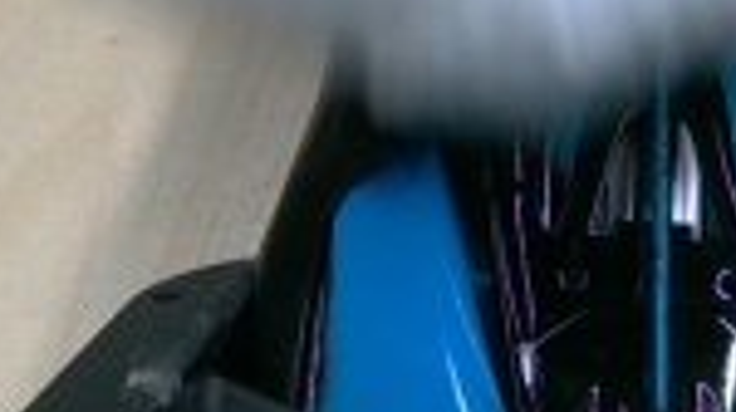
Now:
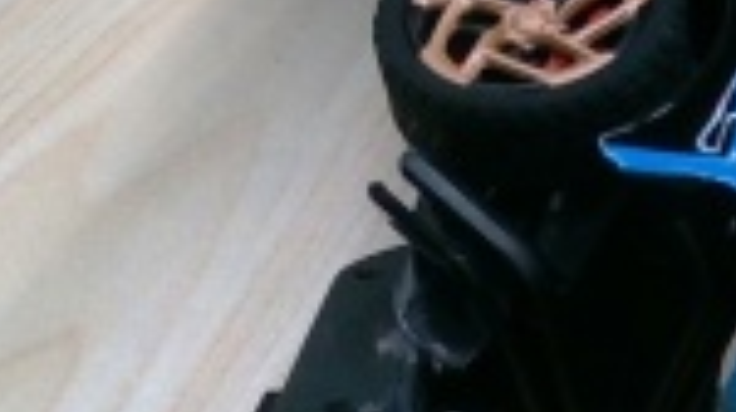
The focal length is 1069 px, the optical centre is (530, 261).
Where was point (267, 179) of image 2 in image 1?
[130, 195]
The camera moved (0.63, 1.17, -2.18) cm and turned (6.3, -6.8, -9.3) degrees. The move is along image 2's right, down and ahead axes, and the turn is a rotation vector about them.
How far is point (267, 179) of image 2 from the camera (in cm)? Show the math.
Same point in image 1: (130, 195)
Lens distortion: small
Without the rotation = (130, 195) rotated by (-6.3, 6.8, 9.3) degrees = (276, 261)
Shift in y = 261 - 179 = 82 px
Pixels from centre = 261 - 261 = 0 px
Depth = (focal length * move down - pixels from centre * move ahead) / shift = (1069 * 1.17 - 0 * (-2.18)) / 82 = (1250.73 - 0) / 82 = 1250.73 / 82 = 15.3 cm
